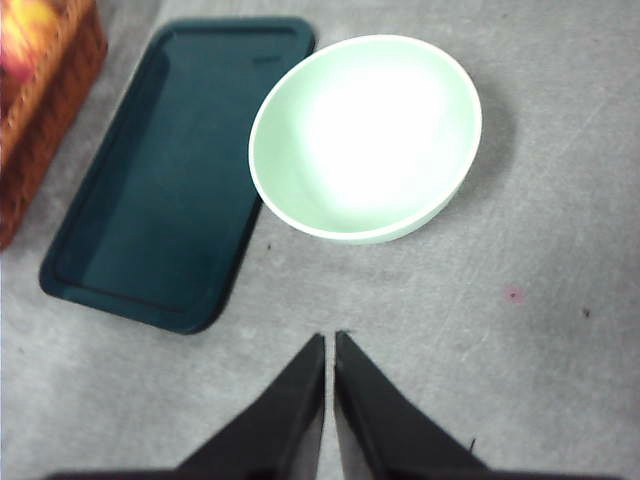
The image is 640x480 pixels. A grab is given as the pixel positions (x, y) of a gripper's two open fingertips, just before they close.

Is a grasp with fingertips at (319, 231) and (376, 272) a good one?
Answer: No

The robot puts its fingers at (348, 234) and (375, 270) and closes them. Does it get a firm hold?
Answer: No

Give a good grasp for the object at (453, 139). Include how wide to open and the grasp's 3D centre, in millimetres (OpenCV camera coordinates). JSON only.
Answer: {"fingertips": [[241, 152], [327, 142]], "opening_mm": 64, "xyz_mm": [-31, -63, 312]}

